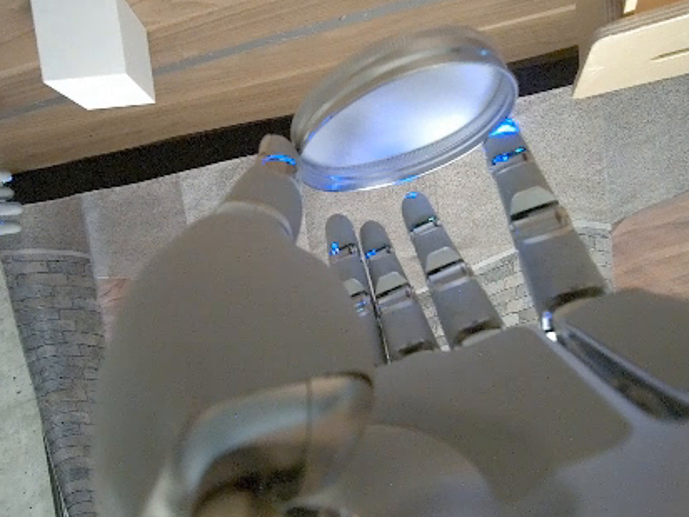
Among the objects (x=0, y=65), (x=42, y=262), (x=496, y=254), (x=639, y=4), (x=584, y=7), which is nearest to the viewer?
(x=639, y=4)

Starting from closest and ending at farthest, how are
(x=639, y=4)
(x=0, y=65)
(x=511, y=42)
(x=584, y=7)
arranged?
(x=639, y=4) < (x=584, y=7) < (x=0, y=65) < (x=511, y=42)

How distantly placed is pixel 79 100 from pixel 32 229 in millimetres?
600

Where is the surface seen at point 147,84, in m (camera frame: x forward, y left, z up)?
(0.335, 0.185, 0.150)

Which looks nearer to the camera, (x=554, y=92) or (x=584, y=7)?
(x=584, y=7)

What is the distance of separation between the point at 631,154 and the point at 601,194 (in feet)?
0.19

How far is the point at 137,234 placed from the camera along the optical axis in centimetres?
69.2

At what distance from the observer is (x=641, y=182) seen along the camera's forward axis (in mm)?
530

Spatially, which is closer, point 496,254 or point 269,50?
point 269,50

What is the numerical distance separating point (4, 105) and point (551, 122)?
740mm

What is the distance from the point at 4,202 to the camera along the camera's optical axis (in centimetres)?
40.7

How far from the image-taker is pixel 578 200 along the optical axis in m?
0.55

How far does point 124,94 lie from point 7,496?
3.384 ft

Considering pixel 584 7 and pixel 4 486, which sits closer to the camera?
pixel 584 7

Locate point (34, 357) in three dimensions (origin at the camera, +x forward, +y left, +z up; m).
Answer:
(0.768, 0.685, -0.201)

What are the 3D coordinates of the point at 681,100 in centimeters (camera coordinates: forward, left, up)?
(51.5, -43.7, 18.9)

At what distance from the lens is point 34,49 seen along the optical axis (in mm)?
348

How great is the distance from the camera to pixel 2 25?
306 mm

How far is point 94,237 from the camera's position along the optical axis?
711 millimetres

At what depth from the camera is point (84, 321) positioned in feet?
2.42

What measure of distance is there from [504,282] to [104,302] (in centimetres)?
75.0

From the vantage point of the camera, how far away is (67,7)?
27.9cm

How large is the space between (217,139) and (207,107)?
118 mm
